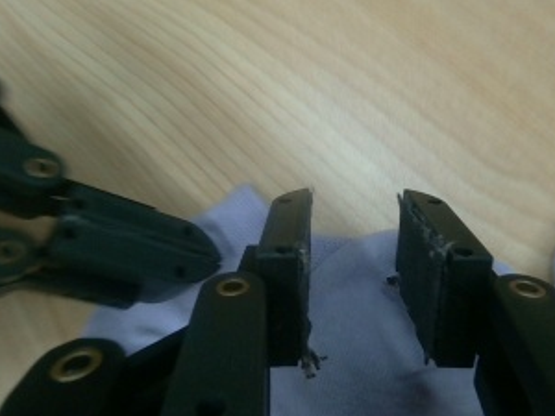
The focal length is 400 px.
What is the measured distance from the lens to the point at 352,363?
110mm

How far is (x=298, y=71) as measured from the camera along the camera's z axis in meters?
0.153

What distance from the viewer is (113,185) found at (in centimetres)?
14.5

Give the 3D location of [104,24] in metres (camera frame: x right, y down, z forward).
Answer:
(-0.072, -0.077, 0.175)

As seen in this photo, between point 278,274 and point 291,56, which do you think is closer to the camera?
point 278,274

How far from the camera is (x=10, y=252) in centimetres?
8.5

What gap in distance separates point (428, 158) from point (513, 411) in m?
0.090

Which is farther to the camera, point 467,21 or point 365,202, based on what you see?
point 467,21

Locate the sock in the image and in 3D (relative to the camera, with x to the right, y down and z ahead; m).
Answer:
(350, 355), at (0.020, 0.041, 0.110)

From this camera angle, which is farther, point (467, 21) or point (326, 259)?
point (467, 21)

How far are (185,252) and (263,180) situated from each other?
4.2 centimetres

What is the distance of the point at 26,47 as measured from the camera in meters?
0.175

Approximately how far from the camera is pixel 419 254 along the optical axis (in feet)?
0.271

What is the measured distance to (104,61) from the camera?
167 mm

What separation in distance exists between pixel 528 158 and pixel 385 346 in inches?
3.13

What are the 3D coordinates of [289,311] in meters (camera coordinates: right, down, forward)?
(0.002, 0.019, 0.075)

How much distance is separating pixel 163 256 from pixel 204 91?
0.076 m

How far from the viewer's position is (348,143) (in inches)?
5.45
